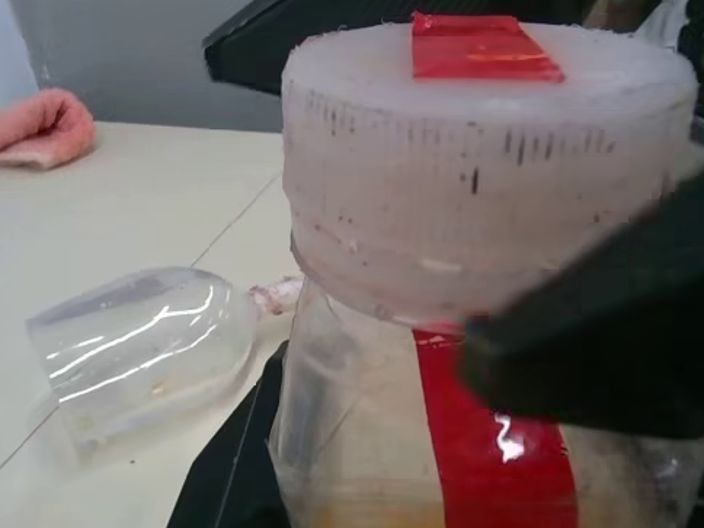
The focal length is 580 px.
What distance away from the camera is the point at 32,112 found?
59.9cm

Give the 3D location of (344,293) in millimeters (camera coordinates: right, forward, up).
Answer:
(-1, 61, -3)

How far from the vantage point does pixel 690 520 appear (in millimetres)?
57

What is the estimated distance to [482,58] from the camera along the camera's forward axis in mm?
62

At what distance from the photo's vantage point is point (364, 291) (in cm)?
6.0

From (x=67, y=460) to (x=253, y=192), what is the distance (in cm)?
29.0

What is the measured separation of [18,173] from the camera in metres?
0.576

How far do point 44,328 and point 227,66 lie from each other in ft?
0.654

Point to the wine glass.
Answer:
[149, 351]

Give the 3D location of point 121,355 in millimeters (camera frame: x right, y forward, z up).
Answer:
(-96, 244, -39)

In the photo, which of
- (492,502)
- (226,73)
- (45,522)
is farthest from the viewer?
(45,522)

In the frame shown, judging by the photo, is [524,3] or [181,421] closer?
[524,3]

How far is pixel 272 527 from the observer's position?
5.9 centimetres

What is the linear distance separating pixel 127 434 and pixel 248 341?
0.069 metres

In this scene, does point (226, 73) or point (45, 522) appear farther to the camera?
point (45, 522)

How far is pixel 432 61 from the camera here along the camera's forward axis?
0.061m

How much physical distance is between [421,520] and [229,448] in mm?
24

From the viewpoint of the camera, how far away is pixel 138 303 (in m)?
0.254
